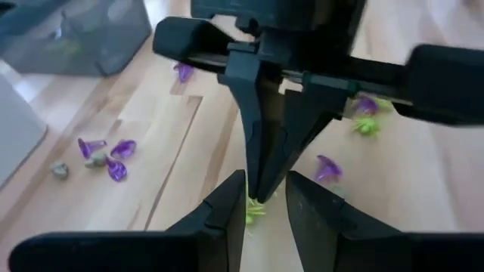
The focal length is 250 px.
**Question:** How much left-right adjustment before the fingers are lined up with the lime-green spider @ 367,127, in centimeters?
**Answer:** Right: 10.1 centimeters

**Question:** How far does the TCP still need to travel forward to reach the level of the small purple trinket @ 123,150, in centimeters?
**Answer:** 11.9 centimeters

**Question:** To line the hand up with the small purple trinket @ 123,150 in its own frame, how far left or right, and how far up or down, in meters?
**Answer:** Left: 0.126 meters / down: 0.036 meters

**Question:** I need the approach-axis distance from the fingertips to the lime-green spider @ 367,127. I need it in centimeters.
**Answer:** 11.5 centimeters

